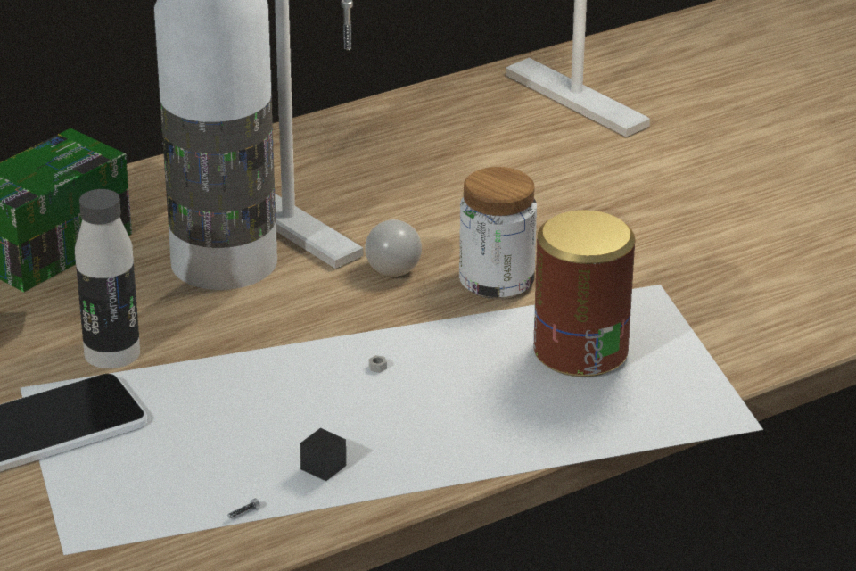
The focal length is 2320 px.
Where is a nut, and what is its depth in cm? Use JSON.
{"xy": [377, 363], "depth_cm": 178.9}
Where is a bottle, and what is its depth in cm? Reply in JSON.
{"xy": [106, 283], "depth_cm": 175.2}
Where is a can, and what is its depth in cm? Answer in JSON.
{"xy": [583, 293], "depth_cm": 174.0}
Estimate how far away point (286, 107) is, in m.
1.907
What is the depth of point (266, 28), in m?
1.801
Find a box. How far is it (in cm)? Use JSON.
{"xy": [53, 203], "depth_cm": 187.4}
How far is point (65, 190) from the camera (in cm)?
187.9
